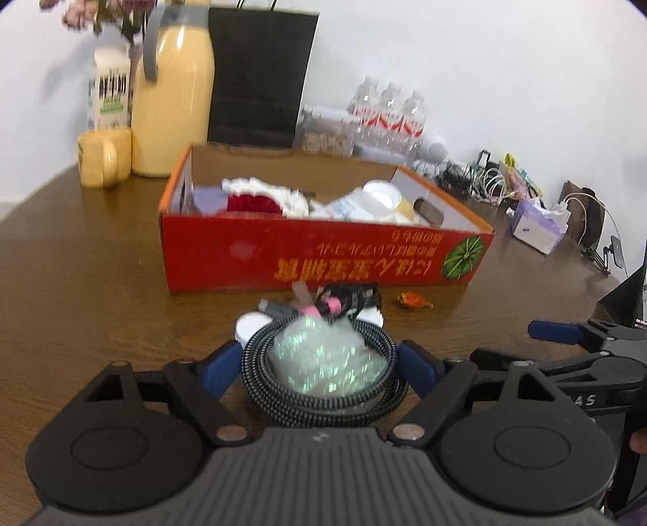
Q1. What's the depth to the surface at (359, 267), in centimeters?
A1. Looks like 26.2 cm.

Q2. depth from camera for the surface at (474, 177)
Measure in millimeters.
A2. Its depth is about 749 mm.

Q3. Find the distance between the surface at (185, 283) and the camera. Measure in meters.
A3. Around 0.219 m.

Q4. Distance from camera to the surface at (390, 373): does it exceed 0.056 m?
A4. Yes.

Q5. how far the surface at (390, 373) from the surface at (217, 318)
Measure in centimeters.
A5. ~13.7 cm

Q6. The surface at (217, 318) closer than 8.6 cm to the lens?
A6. No.

